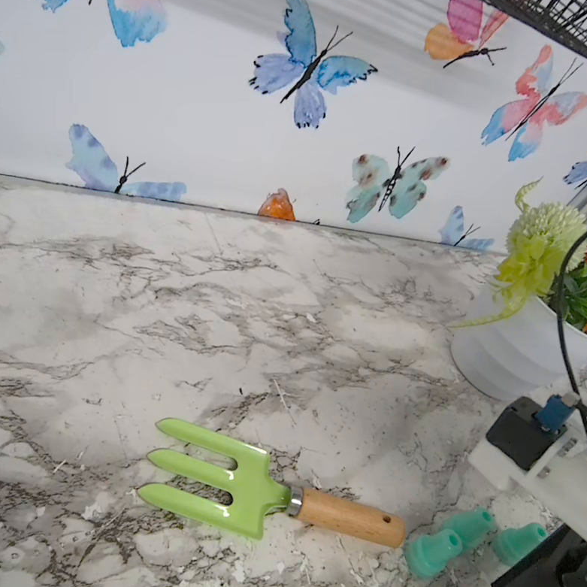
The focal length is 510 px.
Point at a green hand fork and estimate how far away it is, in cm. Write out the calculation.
Location: (250, 485)
Edges: (149, 456), (398, 545)
Apparent size = √((398 - 149)² + (545 - 456)²) = 264 px
Real size ≈ 18.8 cm
Distance = focal length × real size / apparent size = 510 × 18.8 / 264 = 36.3 cm
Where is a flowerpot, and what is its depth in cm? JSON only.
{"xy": [506, 353], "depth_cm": 50.8}
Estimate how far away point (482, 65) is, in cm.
57.4
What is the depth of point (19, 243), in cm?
42.2
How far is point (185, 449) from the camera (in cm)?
36.6
